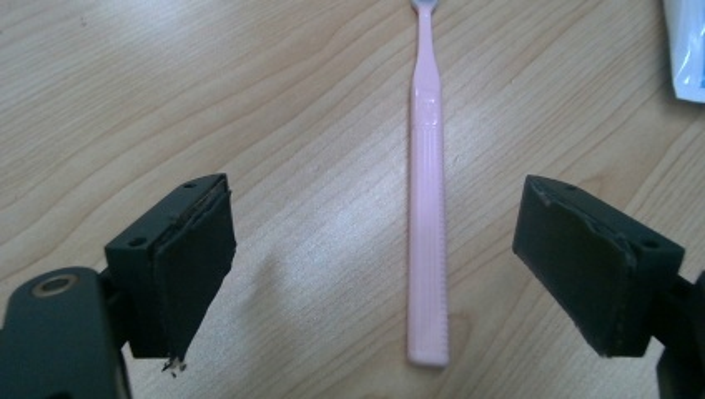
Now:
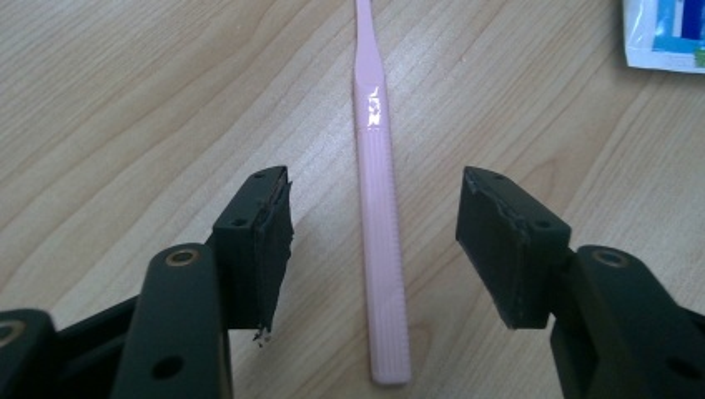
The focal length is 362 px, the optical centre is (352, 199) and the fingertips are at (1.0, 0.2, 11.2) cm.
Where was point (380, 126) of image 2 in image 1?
[434, 126]
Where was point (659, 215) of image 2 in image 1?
out of view
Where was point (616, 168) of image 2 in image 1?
[666, 192]
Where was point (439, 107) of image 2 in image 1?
[489, 119]
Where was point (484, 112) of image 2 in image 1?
[532, 127]
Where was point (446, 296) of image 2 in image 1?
[488, 291]
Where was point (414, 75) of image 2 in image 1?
[466, 91]
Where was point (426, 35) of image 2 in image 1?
[479, 60]
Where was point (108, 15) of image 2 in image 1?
[206, 22]
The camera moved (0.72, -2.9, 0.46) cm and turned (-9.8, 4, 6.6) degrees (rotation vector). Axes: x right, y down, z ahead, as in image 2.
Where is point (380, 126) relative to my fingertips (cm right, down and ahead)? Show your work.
Same point in image 1: (434, 126)
Lens distortion: small
With the camera's turn undone = (434, 126) rotated by (9.8, -4, -6.6) degrees = (399, 52)
Disparity in y = 52 − 126 = -74 px
Pixels from centre = 52 − 199 = -147 px
Depth = (focal length × move down − pixels from centre × move ahead) ÷ disparity = (362 × (-2.9) − (-147) × 0.46) ÷ (-74) = (-1049.8 − (-67.62)) ÷ (-74) = -982.18 ÷ (-74) = 13.3 cm
Right of the camera = (x − centre x) × depth ÷ focal length = (380 − 352) × 13.3 ÷ 362 = 1.0 cm
Down from the camera = (y − centre y) × depth ÷ focal length = (126 − 199) × 13.3 ÷ 362 = -2.7 cm
Offset = (right, down, depth) − fingertips = (1.0, -2.7, 13.3) − (1.0, 0.2, 11.2) = (0.0, -2.9, 2.1) cm
If I closed now, would that point be between the fingertips? no
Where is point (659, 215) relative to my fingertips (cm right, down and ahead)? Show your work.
Same point in image 1: out of view, so can't triangulate
Depth by eye ≈ 13.6 cm
Right of the camera ≈ 11.7 cm
Down from the camera ≈ 0.6 cm
Offset = (right, down, depth) − fingertips = (11.7, 0.6, 13.6) − (1.0, 0.2, 11.2) = (10.7, 0.4, 2.4) cm
If I closed now, would that point be between the fingertips? no
